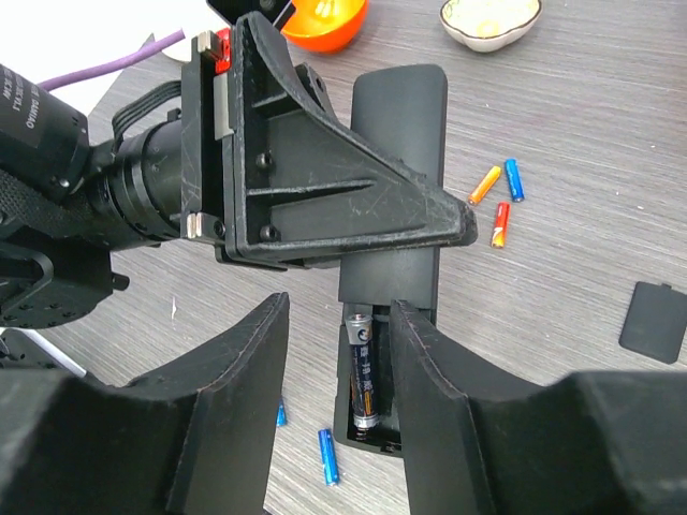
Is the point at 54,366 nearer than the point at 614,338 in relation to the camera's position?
No

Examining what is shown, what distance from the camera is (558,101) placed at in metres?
0.41

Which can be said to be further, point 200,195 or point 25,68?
point 25,68

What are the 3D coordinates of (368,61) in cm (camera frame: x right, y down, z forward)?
(2.8, -23.2, 49.6)

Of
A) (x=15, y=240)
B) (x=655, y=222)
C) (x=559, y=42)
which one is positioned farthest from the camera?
(x=559, y=42)

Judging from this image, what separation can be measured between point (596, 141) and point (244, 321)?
39.9cm

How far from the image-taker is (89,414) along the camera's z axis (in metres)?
0.04

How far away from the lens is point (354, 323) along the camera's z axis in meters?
0.16

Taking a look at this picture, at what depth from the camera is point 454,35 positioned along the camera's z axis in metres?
0.45

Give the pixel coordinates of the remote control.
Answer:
[392,140]

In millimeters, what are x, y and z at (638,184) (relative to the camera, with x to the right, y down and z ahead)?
(257, -64, 365)

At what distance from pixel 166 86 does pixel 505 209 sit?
300 millimetres

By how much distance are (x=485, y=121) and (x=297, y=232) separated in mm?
334

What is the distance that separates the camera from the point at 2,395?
0.03 metres

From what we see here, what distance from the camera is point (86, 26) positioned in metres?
0.60

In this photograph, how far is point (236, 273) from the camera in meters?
0.44

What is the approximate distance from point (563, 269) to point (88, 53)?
695 millimetres

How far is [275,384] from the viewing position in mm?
126
